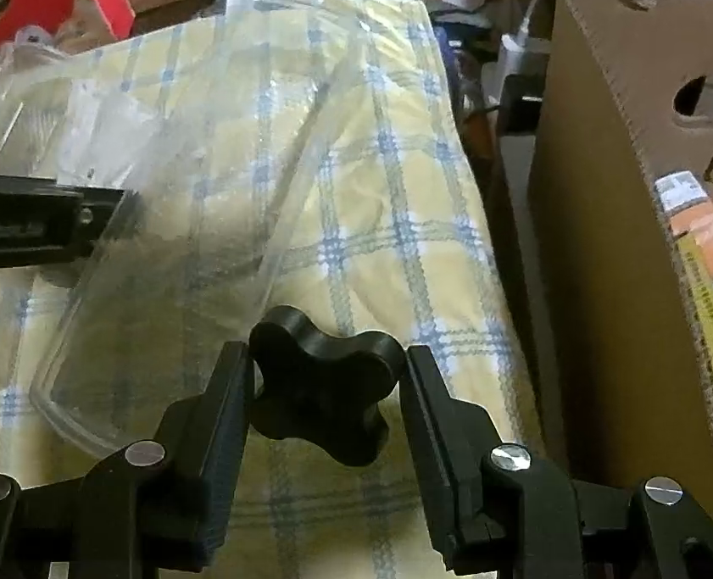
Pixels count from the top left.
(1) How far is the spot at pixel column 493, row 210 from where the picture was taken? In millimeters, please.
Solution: 313 mm
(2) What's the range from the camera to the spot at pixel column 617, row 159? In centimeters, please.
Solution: 14.8 cm
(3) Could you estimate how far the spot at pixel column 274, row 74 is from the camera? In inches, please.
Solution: 10.0 in
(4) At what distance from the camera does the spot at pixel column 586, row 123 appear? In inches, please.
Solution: 6.9 in
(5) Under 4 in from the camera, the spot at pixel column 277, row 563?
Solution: No
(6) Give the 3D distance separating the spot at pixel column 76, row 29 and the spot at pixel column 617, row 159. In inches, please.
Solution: 25.8 in
